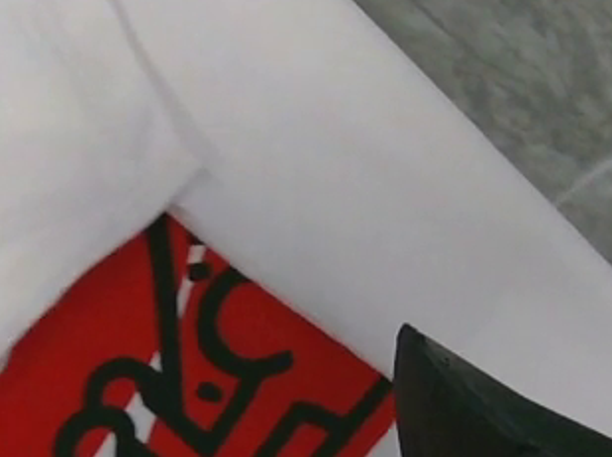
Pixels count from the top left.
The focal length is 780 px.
Check whether the distance from the camera to the point at column 500, row 50 is below 20 cm. Reply YES or NO.
NO
So how far away from us is the point at column 365, row 206 in this picture? No need to be exact.
26 cm
what depth is the point at column 282, row 224 at
No need to be exact.
25 cm
Please compute the straight-line distance between the point at column 365, row 206 and the point at column 48, row 448. No need to be exact.
13 cm
The point at column 359, row 42 or the point at column 537, row 277: which one is nearer the camera?
the point at column 359, row 42
Taking depth into account, what's the distance between the point at column 537, row 277 and the point at column 282, row 224? No need to be exact.
10 cm
depth of the point at column 48, row 448
No need to be exact.
23 cm
